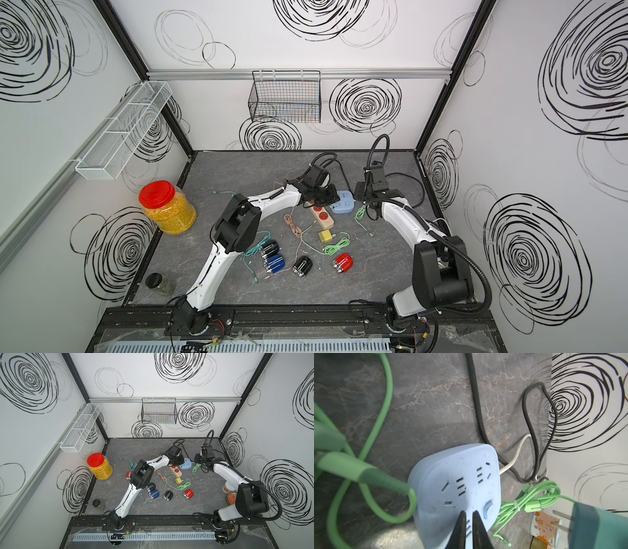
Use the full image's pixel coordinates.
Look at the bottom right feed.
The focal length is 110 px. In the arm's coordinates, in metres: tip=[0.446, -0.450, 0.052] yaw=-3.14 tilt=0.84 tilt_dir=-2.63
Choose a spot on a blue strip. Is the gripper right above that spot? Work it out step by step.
Blue strip: pixel (458, 485)
Spot straight below the gripper: (464, 510)
Offset right in the picture ≈ -0.007 m
Offset up in the picture ≈ 0.024 m
Picture right, in the arm's axes = (cos(yaw), sin(yaw)) = (cos(-3.14), sin(-3.14)) = (-1.000, -0.002)
Picture up, in the arm's axes = (-sin(yaw), cos(yaw)) = (0.002, -1.000)
Move = offset right × picture right + offset up × picture up = -0.007 × (-1.000, -0.002) + 0.024 × (0.002, -1.000) = (0.007, -0.024) m
Goal = tip + move = (0.446, -0.450) + (0.007, -0.024) = (0.453, -0.474) m
Length of the move = √(0.007² + (-0.024)²) = 0.025 m
Lined up (within 0.02 m)? 0.025 ≥ 0.02, so no
